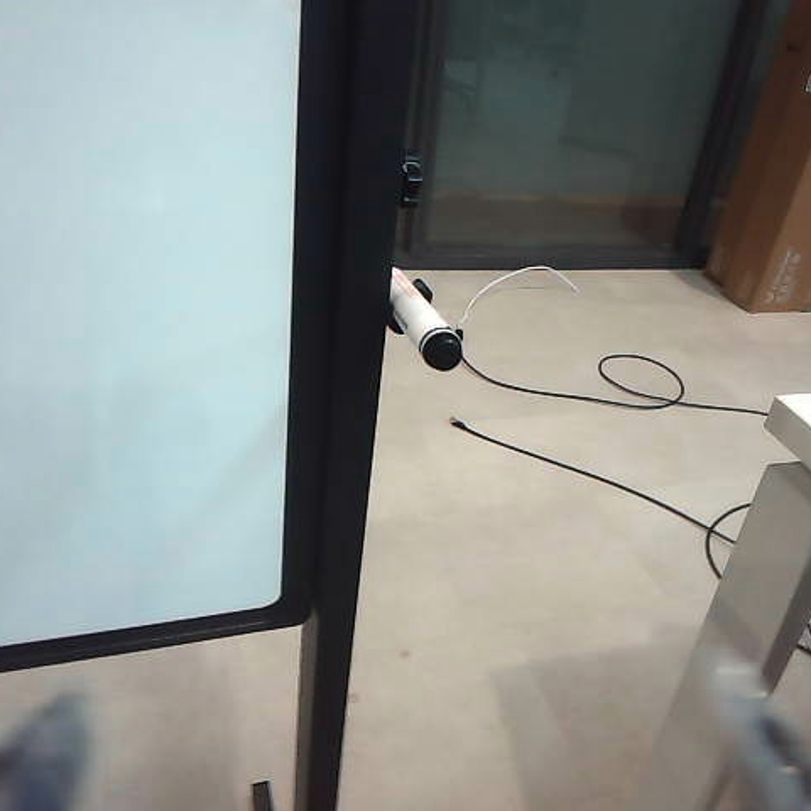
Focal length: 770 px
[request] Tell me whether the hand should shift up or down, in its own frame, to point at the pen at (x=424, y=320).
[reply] Down.
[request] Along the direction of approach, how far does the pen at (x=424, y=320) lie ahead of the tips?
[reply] Approximately 20.2 cm.
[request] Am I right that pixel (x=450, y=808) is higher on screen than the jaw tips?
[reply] No.
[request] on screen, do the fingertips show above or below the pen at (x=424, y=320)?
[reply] Below.
